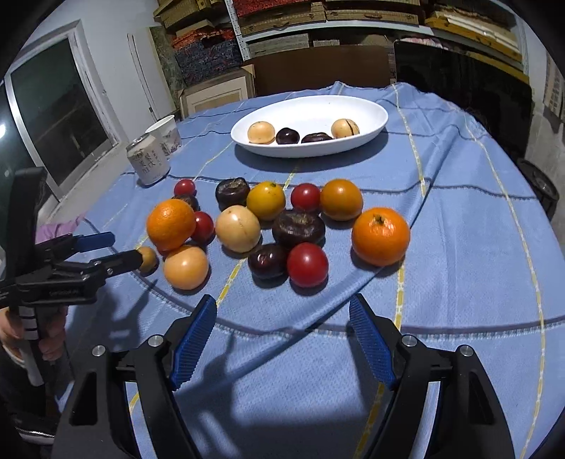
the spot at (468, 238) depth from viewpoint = 14.7 cm
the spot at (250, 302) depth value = 16.4 cm
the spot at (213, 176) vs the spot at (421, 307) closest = the spot at (421, 307)
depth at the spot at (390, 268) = 15.5 cm
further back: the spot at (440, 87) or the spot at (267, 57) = the spot at (267, 57)
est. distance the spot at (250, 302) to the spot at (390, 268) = 11.3 cm
